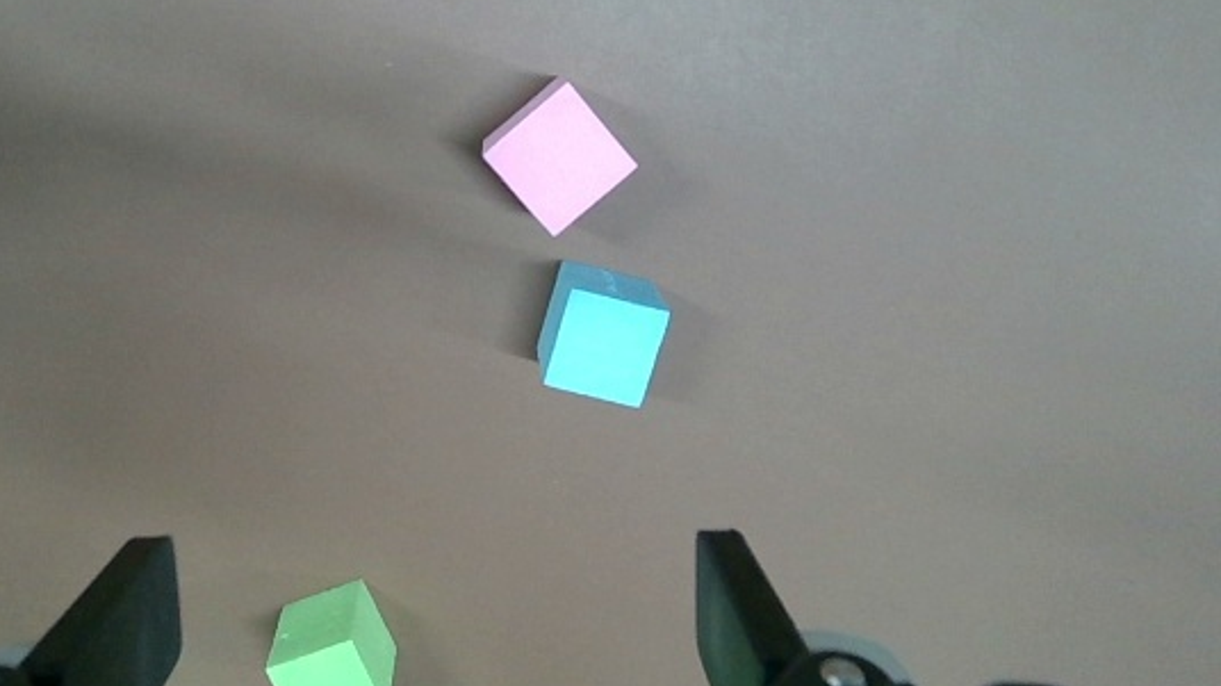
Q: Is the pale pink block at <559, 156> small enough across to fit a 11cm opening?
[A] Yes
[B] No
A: [A] Yes
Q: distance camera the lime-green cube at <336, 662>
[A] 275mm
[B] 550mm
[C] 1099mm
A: [B] 550mm
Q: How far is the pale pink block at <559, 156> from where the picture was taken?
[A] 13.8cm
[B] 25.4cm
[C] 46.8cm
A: [C] 46.8cm
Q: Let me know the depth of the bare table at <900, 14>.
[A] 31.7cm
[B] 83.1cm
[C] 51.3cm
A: [C] 51.3cm
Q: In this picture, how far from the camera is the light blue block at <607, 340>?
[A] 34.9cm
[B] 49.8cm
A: [B] 49.8cm
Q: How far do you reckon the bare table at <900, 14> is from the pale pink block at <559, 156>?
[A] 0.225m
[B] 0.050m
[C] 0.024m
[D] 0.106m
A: [A] 0.225m
